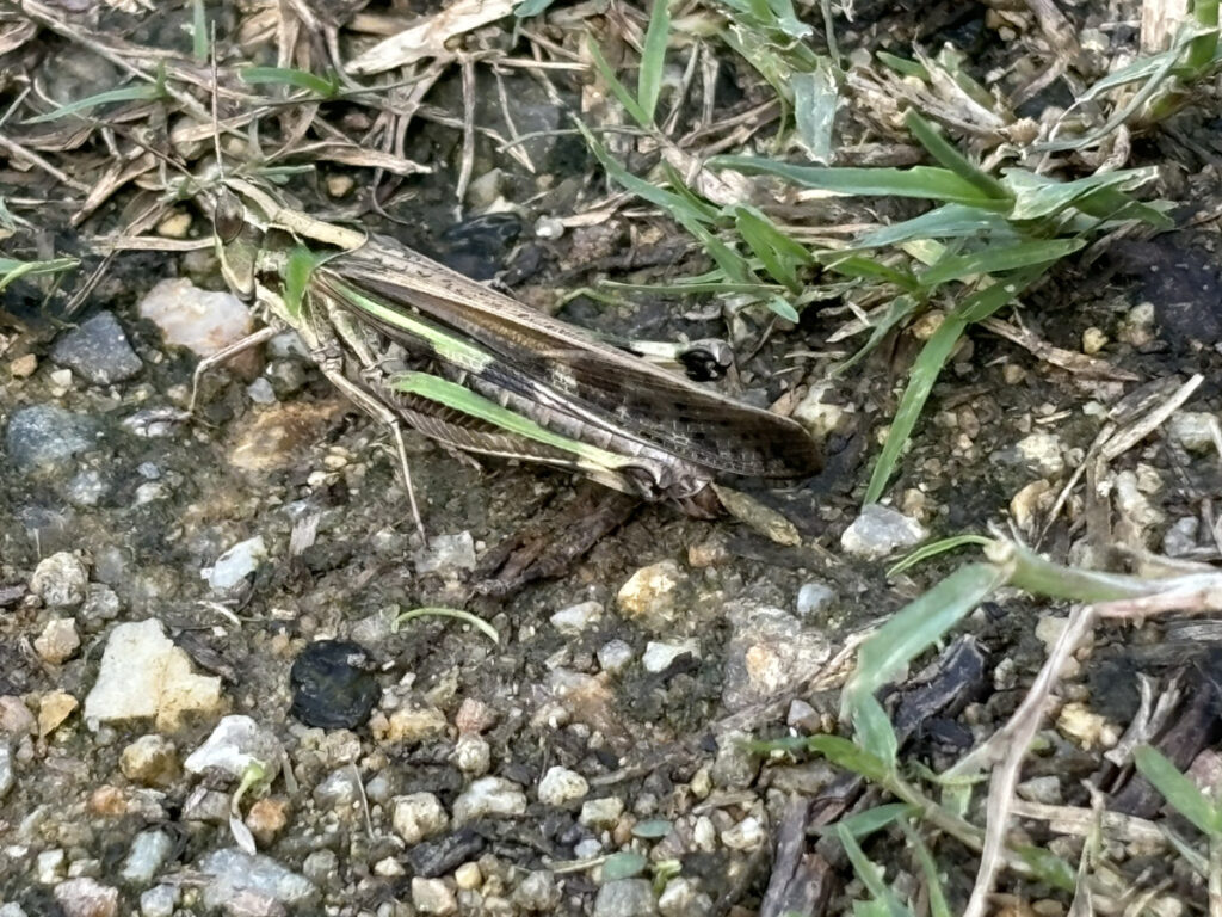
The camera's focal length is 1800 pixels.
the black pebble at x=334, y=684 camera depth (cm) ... 11.2
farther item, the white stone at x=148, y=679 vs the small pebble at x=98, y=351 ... small pebble
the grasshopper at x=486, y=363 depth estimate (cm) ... 12.3
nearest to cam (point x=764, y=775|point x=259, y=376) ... point x=764, y=775
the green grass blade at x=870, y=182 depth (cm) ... 11.4
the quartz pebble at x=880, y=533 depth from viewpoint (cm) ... 11.4
